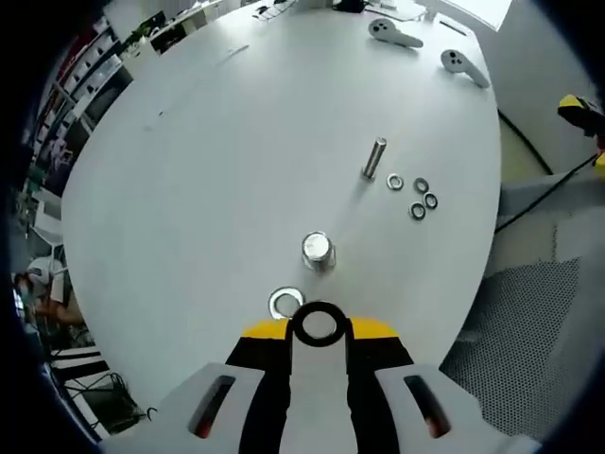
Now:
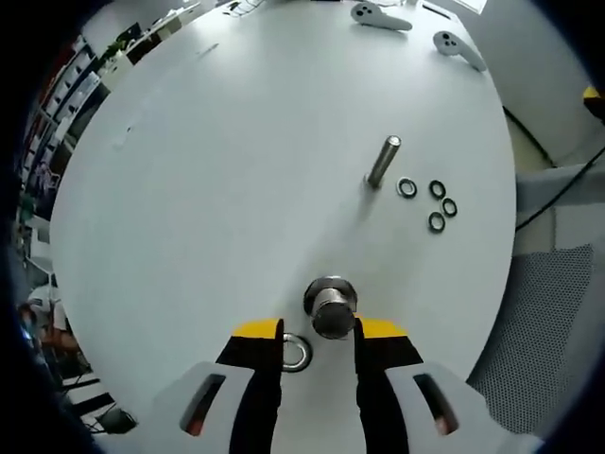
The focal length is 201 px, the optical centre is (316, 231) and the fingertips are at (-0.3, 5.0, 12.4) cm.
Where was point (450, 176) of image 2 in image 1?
[435, 176]
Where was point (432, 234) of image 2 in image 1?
[413, 221]
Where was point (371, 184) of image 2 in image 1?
[366, 177]
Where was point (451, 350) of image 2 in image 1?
[425, 340]
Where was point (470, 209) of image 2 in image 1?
[451, 204]
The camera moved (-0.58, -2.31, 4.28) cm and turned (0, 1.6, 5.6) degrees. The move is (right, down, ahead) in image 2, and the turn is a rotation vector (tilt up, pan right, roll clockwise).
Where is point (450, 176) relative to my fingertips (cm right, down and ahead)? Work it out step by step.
In image 1: (435, 176)
Lens distortion: too large to triangulate
Estimated depth ~ 16.8 cm
Right of the camera ~ 13.8 cm
Down from the camera ~ -5.7 cm
Offset = (right, down, depth) - fingertips = (13.8, -5.7, 16.8) - (-0.3, 5.0, 12.4) = (14.1, -10.7, 4.4) cm
Is that point where the fingertips would close? no
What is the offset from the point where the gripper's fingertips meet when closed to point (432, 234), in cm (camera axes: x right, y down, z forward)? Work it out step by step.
In image 1: (413, 221)
Lens distortion: too large to triangulate
Estimated depth ~ 15.7 cm
Right of the camera ~ 10.3 cm
Down from the camera ~ 0.3 cm
Offset = (right, down, depth) - fingertips = (10.3, 0.3, 15.7) - (-0.3, 5.0, 12.4) = (10.6, -4.7, 3.3) cm
Is that point where the fingertips would close? no
